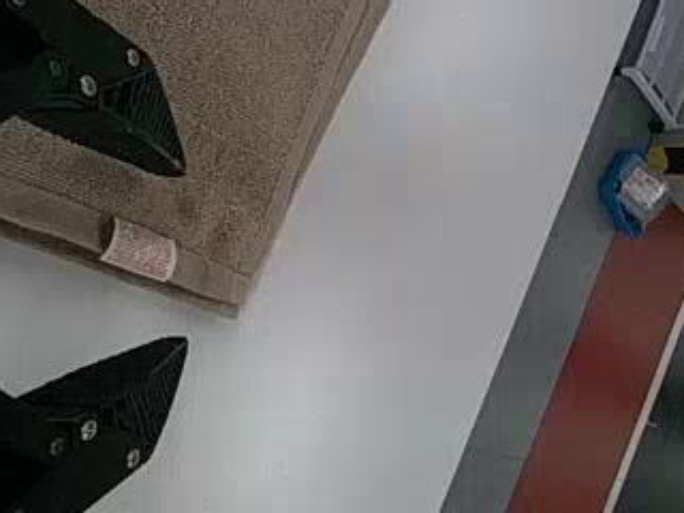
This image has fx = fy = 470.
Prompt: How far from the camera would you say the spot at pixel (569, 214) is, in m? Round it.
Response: Approx. 1.71 m.

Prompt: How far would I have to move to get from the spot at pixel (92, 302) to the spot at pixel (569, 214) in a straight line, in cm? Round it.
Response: Approx. 180 cm.

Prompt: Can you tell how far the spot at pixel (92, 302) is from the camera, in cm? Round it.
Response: Approx. 20 cm.

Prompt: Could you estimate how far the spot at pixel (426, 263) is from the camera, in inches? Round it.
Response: Approx. 12 in.

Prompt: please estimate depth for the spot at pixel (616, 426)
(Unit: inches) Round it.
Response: Approx. 85 in.

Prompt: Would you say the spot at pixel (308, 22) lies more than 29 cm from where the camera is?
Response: No.

